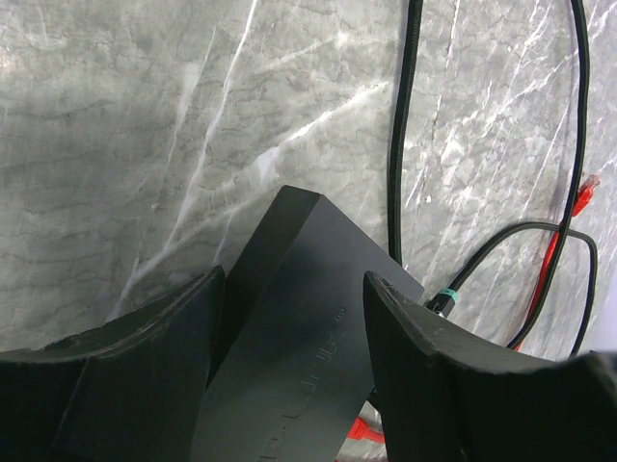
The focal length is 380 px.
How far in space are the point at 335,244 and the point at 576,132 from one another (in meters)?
0.343

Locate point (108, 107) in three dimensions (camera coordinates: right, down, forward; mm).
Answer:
(-61, -39, 115)

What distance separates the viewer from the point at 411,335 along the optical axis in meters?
0.084

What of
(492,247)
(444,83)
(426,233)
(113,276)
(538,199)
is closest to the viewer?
(113,276)

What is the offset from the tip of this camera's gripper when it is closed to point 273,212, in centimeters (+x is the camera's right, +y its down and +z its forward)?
(-0.8, -2.7, 0.9)

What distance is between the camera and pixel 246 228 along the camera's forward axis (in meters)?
0.156

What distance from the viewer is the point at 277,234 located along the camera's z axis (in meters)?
0.149

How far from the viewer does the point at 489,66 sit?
0.794ft

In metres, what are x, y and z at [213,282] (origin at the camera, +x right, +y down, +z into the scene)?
(-0.034, 0.018, 0.136)

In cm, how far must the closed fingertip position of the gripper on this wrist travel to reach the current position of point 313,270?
0.9

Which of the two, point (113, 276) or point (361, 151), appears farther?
point (361, 151)

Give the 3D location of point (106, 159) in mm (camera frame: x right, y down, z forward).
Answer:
(-63, -23, 118)

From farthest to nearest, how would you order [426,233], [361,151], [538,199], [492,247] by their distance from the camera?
[538,199], [492,247], [426,233], [361,151]

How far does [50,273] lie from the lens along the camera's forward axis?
0.381ft

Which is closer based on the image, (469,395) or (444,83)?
(469,395)

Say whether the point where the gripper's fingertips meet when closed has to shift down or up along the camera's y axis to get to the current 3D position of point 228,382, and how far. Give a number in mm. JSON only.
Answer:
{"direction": "down", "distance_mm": 37}

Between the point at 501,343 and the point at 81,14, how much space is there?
1.337 ft

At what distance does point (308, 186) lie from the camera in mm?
172

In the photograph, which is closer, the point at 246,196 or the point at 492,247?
the point at 246,196

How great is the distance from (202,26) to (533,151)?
0.960 ft

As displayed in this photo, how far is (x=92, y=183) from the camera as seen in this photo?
117mm

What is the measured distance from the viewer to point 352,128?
0.180m

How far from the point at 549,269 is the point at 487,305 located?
115 millimetres

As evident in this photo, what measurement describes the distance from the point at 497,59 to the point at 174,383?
0.268 metres

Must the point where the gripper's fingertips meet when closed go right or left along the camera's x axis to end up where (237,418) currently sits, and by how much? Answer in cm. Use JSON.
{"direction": "left", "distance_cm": 2.1}

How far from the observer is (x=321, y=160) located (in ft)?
0.567

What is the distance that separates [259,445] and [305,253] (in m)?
0.084
